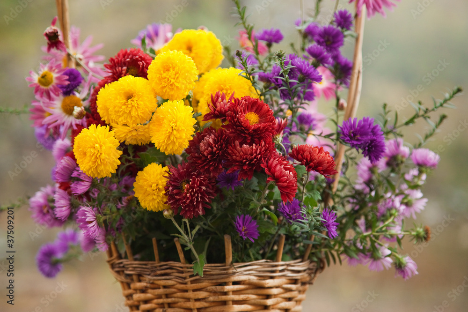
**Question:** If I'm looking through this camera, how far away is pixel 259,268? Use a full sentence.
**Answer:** Pixel 259,268 lies at roughly 51.3 cm from the camera.

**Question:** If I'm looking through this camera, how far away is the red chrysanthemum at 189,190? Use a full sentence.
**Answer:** The red chrysanthemum at 189,190 lies at roughly 44.8 cm from the camera.

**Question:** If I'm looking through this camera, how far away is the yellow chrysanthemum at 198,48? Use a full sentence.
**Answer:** The yellow chrysanthemum at 198,48 lies at roughly 53.7 cm from the camera.

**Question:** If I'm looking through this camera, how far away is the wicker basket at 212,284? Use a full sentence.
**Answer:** The wicker basket at 212,284 lies at roughly 50.5 cm from the camera.

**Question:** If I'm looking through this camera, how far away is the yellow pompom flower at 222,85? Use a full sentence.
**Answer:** The yellow pompom flower at 222,85 lies at roughly 50.5 cm from the camera.

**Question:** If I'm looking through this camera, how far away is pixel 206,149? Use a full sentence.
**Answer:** Pixel 206,149 lies at roughly 44.7 cm from the camera.

